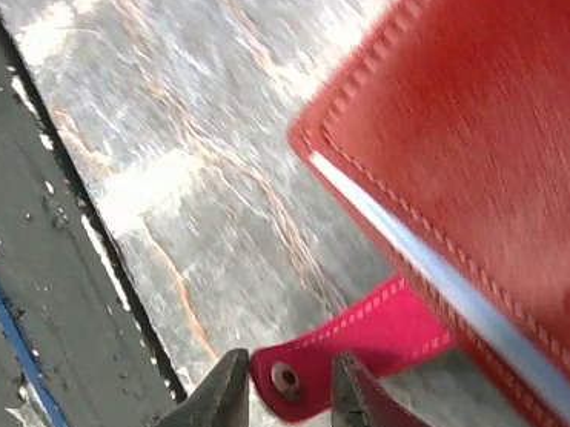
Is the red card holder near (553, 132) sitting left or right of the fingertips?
Hmm, right.
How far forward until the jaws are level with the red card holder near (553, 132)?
Around 0.3 inches to go.
